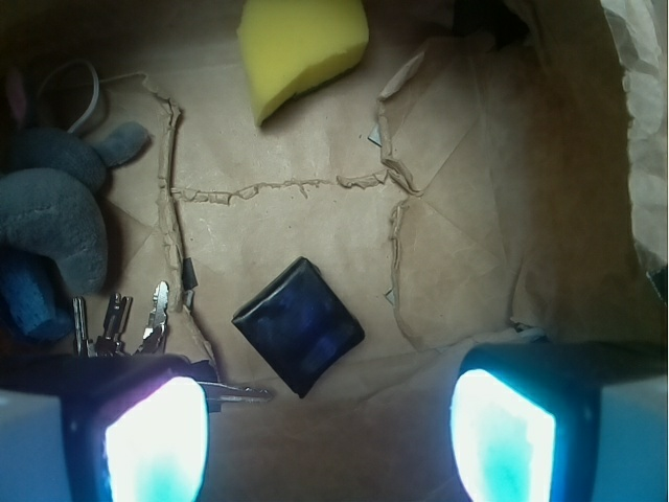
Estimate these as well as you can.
The camera sees point (95, 78) at a depth of 14.6 centimetres.
Seen from the camera, point (381, 94) lies at a depth of 15.1 centimetres.
Seen from the camera, point (40, 49) lies at a depth of 14.0 centimetres.
